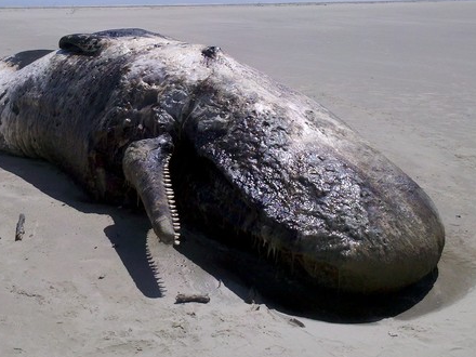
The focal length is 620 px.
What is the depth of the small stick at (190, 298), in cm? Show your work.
Endpoints: (175, 299), (210, 299)
Physical size: about 20.9 cm
Size in pixels = 210 - 175 = 35 px
Depth = focal length * physical size / size in pixels = 620 * 20.9 / 35 = 370.2 cm
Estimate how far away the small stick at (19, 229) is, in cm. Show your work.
Endpoints: (21, 213), (18, 241)
Physical size: about 20.7 cm
Size in pixels = sqrt((21 - 18)^2 + (241 - 213)^2) = 28 px
Depth = focal length * physical size / size in pixels = 620 * 20.7 / 28 = 458.4 cm
